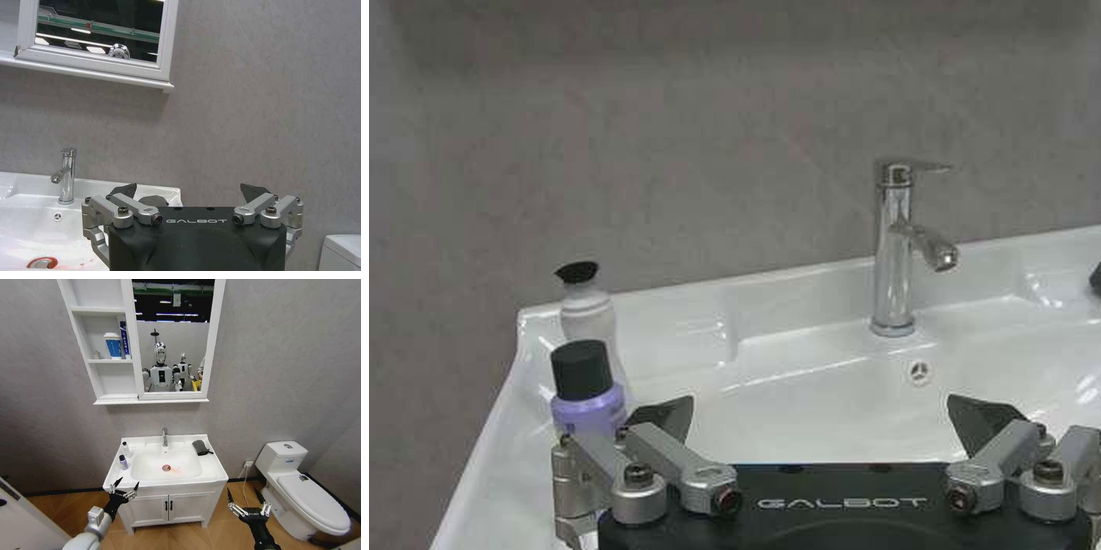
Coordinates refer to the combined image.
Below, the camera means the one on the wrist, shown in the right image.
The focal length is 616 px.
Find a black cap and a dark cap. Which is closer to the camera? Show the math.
Black cap: at (583, 386), depth: about 36.1 cm
Dark cap: at (577, 272), depth: about 46.3 cm
Depths: 36.1 < 46.3
Closer to the camera: black cap
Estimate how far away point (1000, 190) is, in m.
0.747
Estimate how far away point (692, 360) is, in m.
0.620
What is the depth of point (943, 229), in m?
0.739
